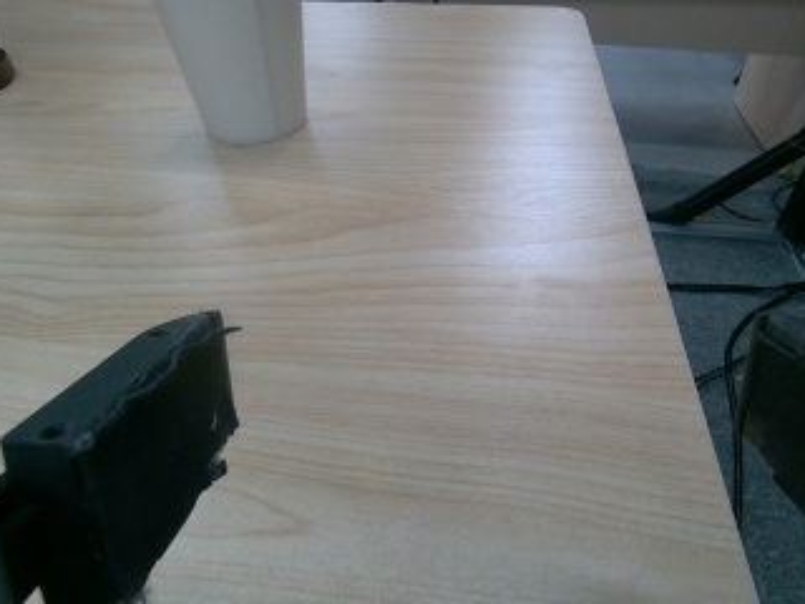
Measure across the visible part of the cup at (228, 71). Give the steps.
Physical span: about 5.6 cm
Opposite edges: (182, 71), (303, 71)
Span in pixels = 303 - 182 = 121 px
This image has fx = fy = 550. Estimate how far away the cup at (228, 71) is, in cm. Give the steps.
Depth = focal length * physical span / span in pixels = 550 * 5.6 / 121 = 25.5 cm
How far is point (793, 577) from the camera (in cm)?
75.9
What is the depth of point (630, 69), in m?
2.25
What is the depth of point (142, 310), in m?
0.19
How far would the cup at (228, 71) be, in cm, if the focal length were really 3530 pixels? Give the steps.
Depth = focal length * physical span / span in pixels = 3530 * 5.6 / 121 = 163.4 cm
